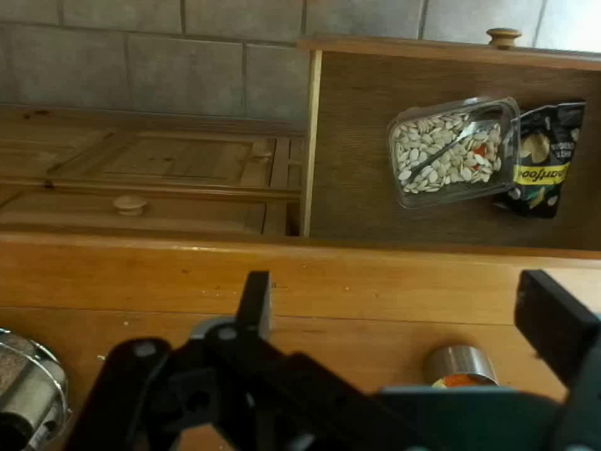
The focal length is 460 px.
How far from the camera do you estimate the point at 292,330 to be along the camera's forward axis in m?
0.532

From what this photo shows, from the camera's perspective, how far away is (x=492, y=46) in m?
0.569

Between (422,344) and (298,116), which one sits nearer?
(422,344)

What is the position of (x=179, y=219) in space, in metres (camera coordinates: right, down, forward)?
(-0.171, -0.008, 0.657)

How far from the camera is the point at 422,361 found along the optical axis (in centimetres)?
55.3

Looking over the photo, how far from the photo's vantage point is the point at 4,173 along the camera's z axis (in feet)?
2.588

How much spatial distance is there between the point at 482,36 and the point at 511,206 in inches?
29.46

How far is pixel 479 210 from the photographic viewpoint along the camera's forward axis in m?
0.745

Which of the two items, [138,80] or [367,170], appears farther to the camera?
[138,80]

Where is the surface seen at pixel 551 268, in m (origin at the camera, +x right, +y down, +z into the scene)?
(0.279, 0.048, 0.507)

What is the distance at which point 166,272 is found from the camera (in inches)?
19.73

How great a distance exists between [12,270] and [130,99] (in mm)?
917

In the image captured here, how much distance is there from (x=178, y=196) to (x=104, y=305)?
0.267 m

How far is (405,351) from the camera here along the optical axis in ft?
1.796

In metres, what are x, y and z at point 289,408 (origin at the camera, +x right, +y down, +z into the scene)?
(-0.002, 0.035, 0.087)

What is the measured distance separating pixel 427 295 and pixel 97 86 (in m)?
1.147

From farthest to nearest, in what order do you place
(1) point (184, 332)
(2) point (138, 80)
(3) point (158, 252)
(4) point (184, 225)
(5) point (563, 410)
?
1. (2) point (138, 80)
2. (4) point (184, 225)
3. (1) point (184, 332)
4. (3) point (158, 252)
5. (5) point (563, 410)

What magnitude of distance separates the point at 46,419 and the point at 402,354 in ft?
1.350

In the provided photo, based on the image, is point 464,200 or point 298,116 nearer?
point 464,200

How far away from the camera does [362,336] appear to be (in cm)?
53.7

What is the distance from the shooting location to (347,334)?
0.535 m

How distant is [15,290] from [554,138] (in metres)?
0.730

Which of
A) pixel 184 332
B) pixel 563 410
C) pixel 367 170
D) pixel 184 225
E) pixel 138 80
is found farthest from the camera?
pixel 138 80
